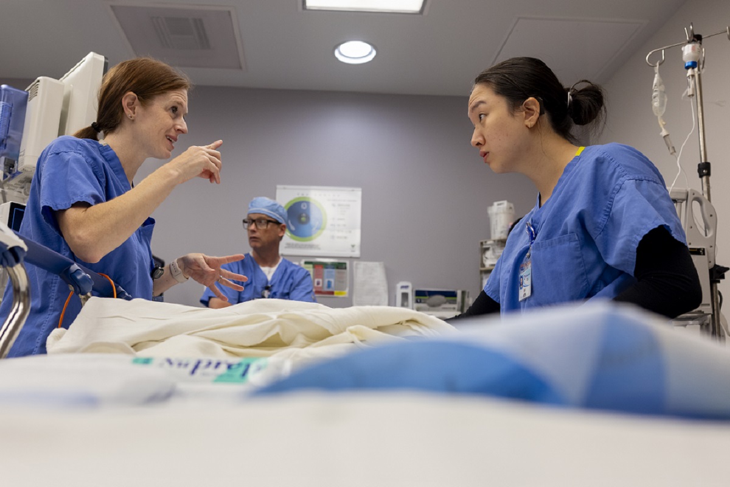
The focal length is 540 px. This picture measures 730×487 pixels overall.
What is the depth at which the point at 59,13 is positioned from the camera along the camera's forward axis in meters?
3.13

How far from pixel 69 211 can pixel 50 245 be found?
0.37ft

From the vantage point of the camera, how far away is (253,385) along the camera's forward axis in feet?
1.33

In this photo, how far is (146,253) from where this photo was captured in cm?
134

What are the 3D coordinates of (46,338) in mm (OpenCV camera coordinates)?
(-598, 179, 1020)

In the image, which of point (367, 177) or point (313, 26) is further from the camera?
point (367, 177)

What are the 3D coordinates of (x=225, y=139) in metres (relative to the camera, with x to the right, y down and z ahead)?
(-1.00, -0.75, 3.92)

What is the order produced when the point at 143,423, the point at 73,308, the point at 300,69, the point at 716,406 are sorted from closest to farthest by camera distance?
the point at 143,423
the point at 716,406
the point at 73,308
the point at 300,69

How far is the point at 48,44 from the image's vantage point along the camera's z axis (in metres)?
3.46

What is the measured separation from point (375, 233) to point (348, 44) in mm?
1282

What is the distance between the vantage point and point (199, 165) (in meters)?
1.26

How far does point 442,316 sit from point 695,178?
5.34ft

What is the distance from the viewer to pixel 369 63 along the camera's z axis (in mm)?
3594

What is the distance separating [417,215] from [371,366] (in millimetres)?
3687

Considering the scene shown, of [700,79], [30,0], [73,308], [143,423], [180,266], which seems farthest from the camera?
[30,0]

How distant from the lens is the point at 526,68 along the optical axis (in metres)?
1.47

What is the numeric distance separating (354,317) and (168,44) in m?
3.21

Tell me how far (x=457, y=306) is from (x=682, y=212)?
67.7 inches

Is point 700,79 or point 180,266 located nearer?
point 180,266

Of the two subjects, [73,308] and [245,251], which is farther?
[245,251]

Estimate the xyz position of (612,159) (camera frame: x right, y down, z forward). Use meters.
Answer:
(0.52, -0.18, 1.15)

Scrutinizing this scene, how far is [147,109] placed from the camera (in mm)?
1398

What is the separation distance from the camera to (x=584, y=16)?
9.96ft
